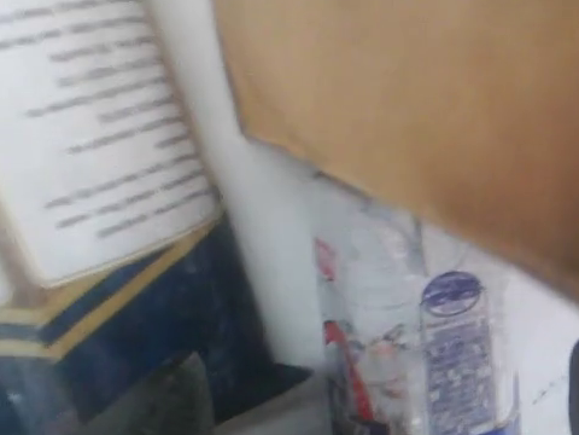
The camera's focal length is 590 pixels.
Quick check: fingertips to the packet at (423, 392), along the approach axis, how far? I'd say 0.8 inches.
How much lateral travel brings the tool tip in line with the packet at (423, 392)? Approximately 0.4 inches right.
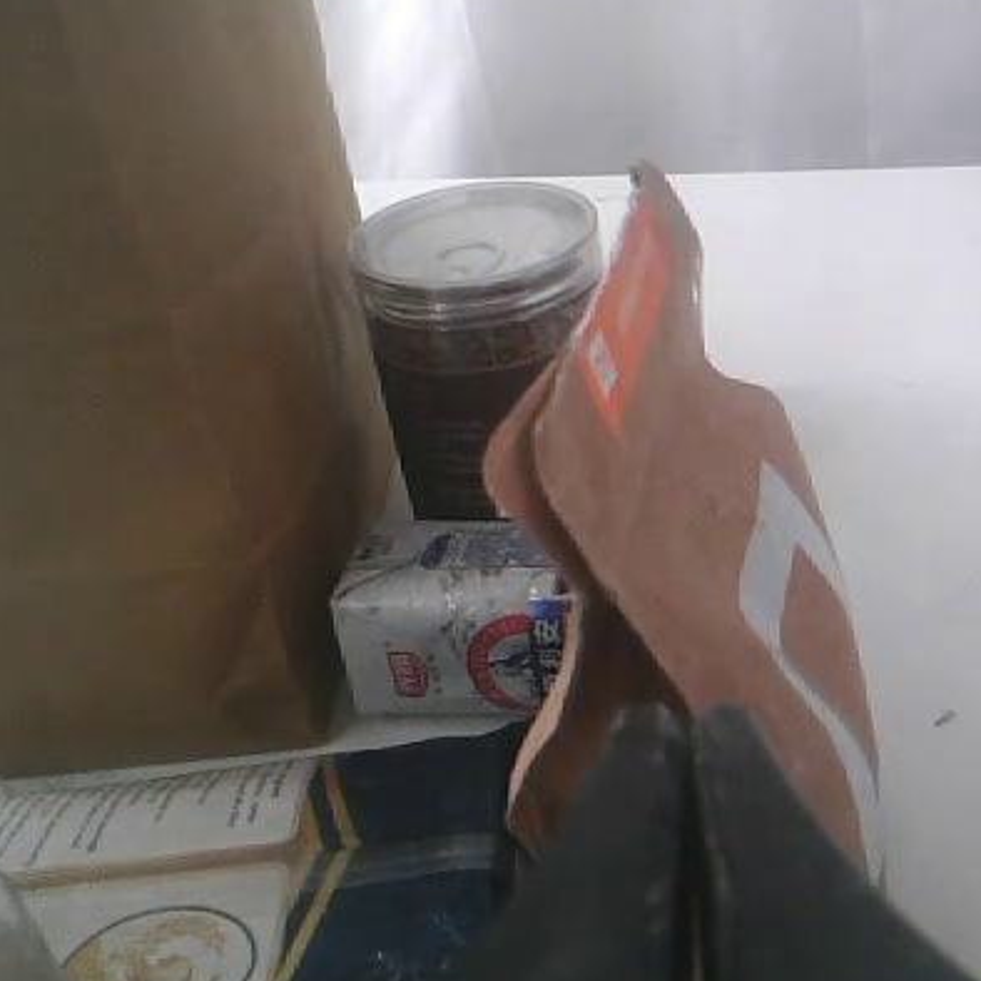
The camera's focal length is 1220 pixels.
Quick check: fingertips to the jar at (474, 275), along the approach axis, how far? I'd say 9.6 inches.
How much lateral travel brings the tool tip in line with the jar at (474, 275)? Approximately 2.0 inches left.
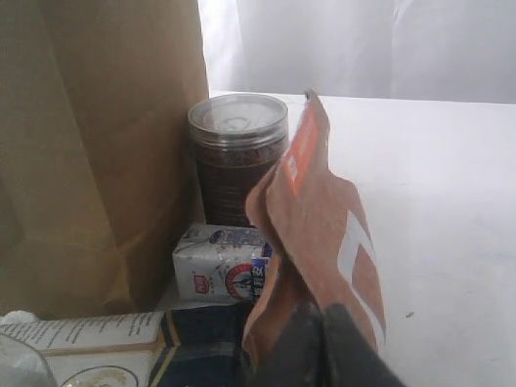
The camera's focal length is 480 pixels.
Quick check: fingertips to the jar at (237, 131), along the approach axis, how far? I'd say 9.6 inches.
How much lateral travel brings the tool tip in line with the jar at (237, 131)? Approximately 2.0 inches left.
